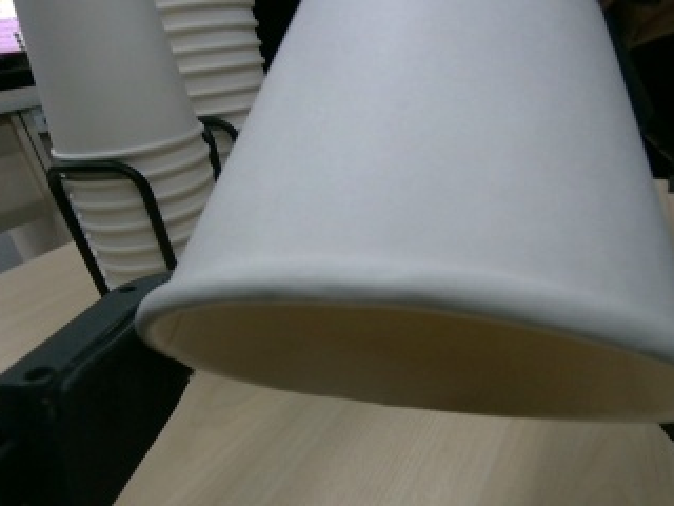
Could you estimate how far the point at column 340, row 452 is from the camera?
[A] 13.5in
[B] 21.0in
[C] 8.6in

C

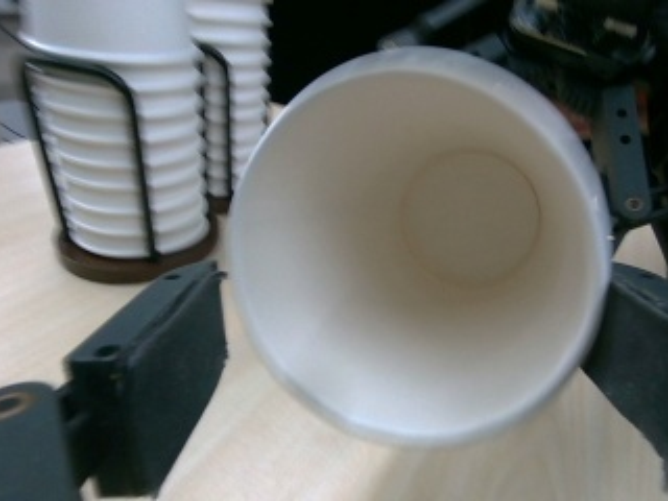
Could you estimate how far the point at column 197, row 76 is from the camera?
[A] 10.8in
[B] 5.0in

A

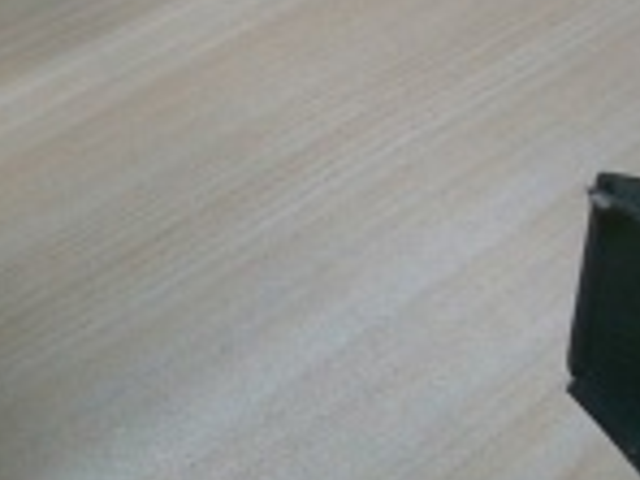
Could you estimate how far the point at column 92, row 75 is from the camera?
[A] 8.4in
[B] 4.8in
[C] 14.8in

A

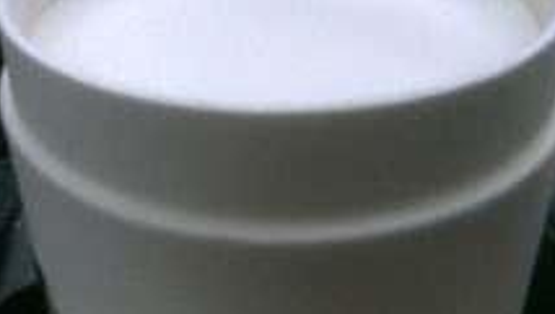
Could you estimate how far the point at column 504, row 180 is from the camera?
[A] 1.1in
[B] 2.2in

B

